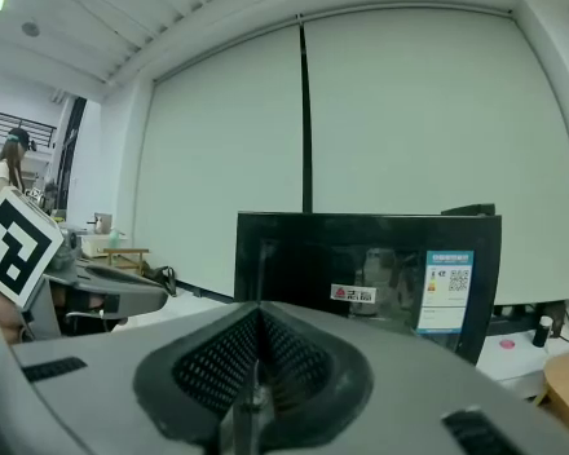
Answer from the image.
Please identify which of the fridge seen at x=367, y=253 and the surface at x=224, y=181 is nearest the camera. Reply in plain English.
Out of the fridge seen at x=367, y=253 and the surface at x=224, y=181, closest to the camera is the fridge seen at x=367, y=253.
Estimate the extra distance from the camera to the surface at x=162, y=239 compared with the surface at x=400, y=274. In cm, please. No need to be exact. Reply in plain English.
Taking the surface at x=400, y=274 as the reference, the surface at x=162, y=239 is farther away by 125cm.
Measure how far the fridge seen at x=367, y=253 and the surface at x=162, y=239 are from each other. In cm, please. No need to be exact. Reply in plain English.
In the real scene, the fridge seen at x=367, y=253 and the surface at x=162, y=239 are separated by 168cm, point to point.
the camera and the surface at x=141, y=210 more than 400cm apart?
no
the depth at the surface at x=166, y=162, in cm? No need to be exact. Reply in plain English.
The surface at x=166, y=162 lies at roughly 141cm from the camera.
how about the surface at x=163, y=185, is it farther than 100cm from the camera
yes
